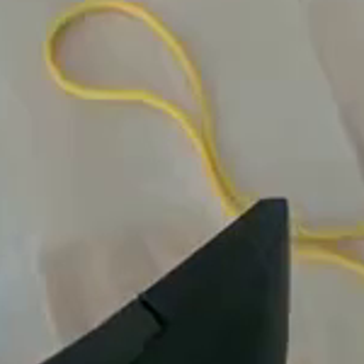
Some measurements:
<question>Pixel (357, 345) — depth? Reply in plain English.</question>
<answer>Estimated at 0.205 m.</answer>
<question>Pixel (253, 95) — depth? Reply in plain English.</question>
<answer>Pixel (253, 95) sits about 0.215 m away.</answer>
<question>How far away does pixel (246, 350) sit from the point where this was shot? Reply in plain English.</question>
<answer>About 0.076 m.</answer>
<question>So how far away from us is pixel (195, 306) in this picture? Reply in plain English.</question>
<answer>0.075 m.</answer>
<question>For this image, determine the depth of pixel (261, 338). Reply in plain English.</question>
<answer>Estimated at 0.082 m.</answer>
<question>Which one is deeper in the image, pixel (321, 292) or pixel (190, 275)? Reply in plain English.</question>
<answer>Pixel (321, 292) is farther.</answer>
